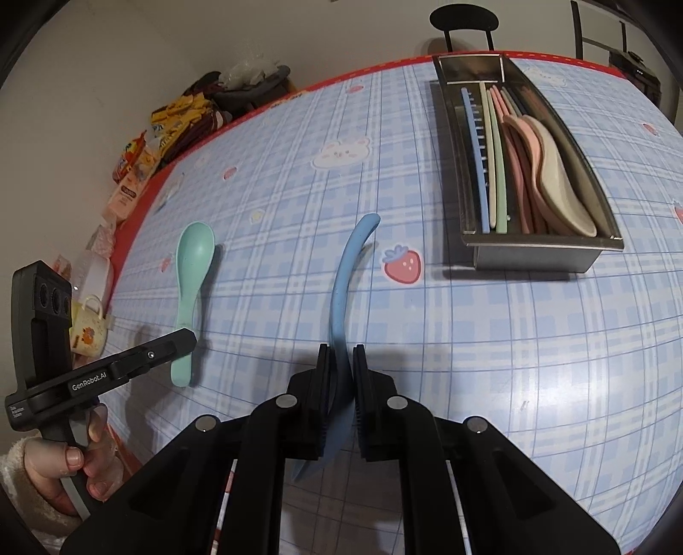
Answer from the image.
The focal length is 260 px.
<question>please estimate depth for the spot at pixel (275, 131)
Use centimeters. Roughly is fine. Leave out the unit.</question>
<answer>35</answer>
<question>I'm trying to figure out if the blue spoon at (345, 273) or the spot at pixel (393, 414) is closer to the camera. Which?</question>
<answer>spot at pixel (393, 414)</answer>
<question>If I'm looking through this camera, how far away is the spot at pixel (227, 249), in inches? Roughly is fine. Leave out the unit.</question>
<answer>10</answer>
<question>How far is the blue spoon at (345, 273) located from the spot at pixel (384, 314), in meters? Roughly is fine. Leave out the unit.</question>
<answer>0.04</answer>
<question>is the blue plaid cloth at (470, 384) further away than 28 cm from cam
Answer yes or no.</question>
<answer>No</answer>
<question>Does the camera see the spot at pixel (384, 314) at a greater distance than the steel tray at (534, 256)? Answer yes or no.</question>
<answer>Yes</answer>
